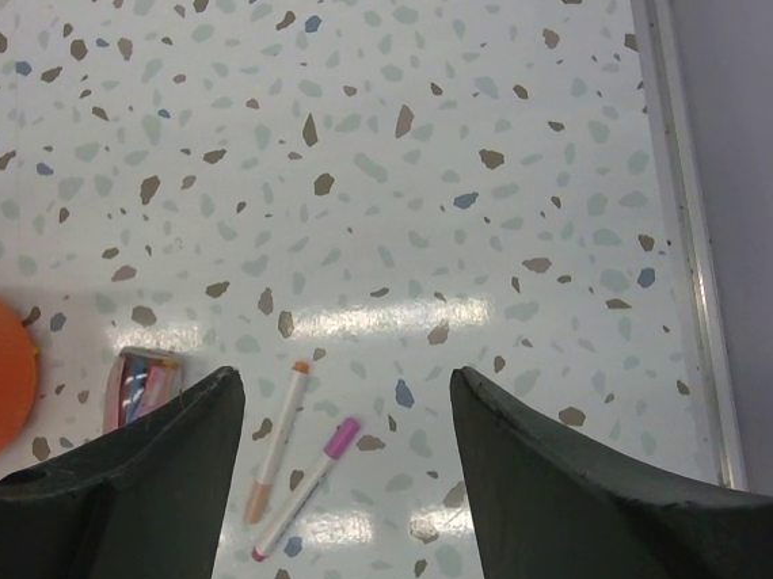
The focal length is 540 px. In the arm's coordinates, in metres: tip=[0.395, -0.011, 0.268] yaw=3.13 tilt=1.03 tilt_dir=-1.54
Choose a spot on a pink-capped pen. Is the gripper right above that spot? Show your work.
Pink-capped pen: at (282, 517)
Where the gripper would land: (374, 387)
Gap right in the picture ~ -0.067 m
Gap up in the picture ~ -0.094 m
Picture right, in the arm's axes = (cos(yaw), sin(yaw)) = (cos(3.13), sin(3.13)) = (-1.000, 0.012)
Picture up, in the arm's axes = (-sin(yaw), cos(yaw)) = (-0.012, -1.000)
Move = gap right * picture right + gap up * picture up = -0.067 * (-1.000, 0.012) + (-0.094) * (-0.012, -1.000) = (0.068, 0.093) m
New position = tip + move = (0.395, -0.011) + (0.068, 0.093) = (0.463, 0.082) m
Length of the move = sqrt(0.068**2 + 0.093**2) = 0.115 m
Lined up (within 0.02 m)? 0.115 >= 0.02, so no
